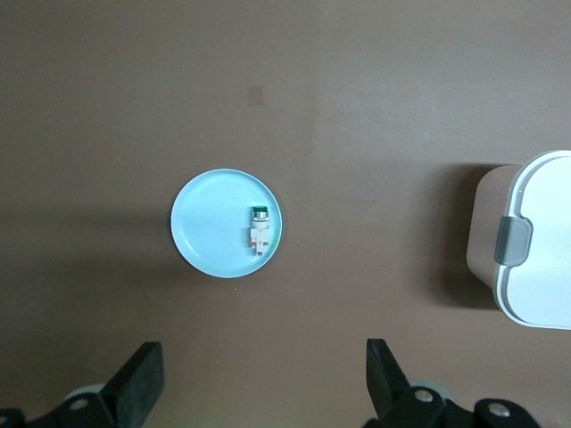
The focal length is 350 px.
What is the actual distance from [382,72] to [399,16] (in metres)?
0.088

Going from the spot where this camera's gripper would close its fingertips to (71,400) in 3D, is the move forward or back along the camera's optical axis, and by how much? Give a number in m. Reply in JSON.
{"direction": "back", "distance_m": 0.061}

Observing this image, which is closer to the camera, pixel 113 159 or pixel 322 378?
pixel 113 159

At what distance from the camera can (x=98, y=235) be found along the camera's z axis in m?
0.594

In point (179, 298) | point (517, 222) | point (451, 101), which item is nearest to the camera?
point (517, 222)

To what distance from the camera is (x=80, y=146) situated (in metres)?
0.570

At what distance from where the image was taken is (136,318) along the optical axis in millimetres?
619

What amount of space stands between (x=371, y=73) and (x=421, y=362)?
521 millimetres

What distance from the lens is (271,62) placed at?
55.2 centimetres

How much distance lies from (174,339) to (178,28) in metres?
0.527

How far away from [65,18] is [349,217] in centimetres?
55.3

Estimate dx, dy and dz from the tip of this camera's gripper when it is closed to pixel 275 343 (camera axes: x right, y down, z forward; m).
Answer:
(-0.014, 0.167, 0.465)

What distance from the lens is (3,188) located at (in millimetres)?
579

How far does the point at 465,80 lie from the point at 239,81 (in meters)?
0.367

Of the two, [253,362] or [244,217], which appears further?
[253,362]

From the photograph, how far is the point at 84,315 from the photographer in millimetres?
617

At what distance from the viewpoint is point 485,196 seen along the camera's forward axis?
21.12 inches

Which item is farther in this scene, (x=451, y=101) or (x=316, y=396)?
(x=316, y=396)

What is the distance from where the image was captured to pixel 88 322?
2.031 feet

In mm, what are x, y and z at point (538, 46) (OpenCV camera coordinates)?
(402, -275, 552)

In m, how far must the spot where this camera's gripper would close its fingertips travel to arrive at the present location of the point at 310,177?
0.440

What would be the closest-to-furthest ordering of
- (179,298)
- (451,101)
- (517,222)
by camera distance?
(517,222) → (451,101) → (179,298)

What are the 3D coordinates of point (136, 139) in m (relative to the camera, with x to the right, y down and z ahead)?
(-0.250, -0.129, 0.569)

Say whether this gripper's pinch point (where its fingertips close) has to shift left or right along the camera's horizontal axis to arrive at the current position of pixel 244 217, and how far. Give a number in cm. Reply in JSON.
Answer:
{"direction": "left", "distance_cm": 6.5}

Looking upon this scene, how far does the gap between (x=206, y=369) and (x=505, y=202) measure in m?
0.562

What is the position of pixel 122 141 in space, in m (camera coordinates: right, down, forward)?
(-0.274, -0.127, 0.569)

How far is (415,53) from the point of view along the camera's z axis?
552 mm
